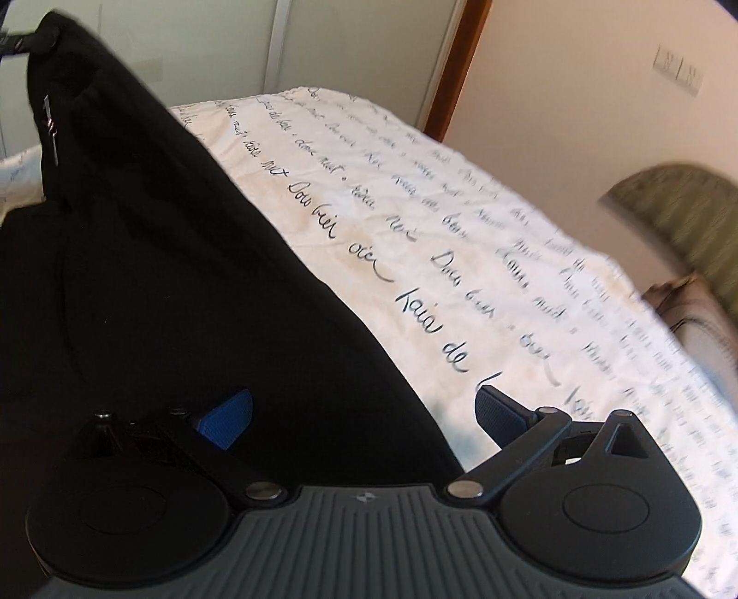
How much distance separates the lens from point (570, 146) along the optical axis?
2.947 feet

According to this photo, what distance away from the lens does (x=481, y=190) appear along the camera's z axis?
38.0cm

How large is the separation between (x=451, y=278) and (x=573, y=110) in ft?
3.43

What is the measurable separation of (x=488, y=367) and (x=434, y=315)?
5.2 centimetres

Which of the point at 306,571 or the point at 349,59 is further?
the point at 349,59

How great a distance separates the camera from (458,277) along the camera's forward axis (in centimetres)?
26.4

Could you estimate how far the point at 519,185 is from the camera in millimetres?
1117

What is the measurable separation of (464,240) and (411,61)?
1032mm

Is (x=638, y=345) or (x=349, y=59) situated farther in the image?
(x=349, y=59)

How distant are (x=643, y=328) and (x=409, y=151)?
1.176 feet

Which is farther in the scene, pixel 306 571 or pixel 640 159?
pixel 640 159

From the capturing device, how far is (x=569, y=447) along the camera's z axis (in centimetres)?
8.2

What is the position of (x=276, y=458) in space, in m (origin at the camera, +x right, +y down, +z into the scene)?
(-0.039, 0.062, 0.132)

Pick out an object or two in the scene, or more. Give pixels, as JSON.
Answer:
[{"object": "black pants", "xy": [161, 276]}]

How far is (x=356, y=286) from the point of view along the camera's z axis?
23.5 cm

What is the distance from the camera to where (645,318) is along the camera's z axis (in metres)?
0.30

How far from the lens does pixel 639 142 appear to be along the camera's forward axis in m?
0.70

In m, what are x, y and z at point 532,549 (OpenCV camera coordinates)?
(0.025, 0.036, 0.038)
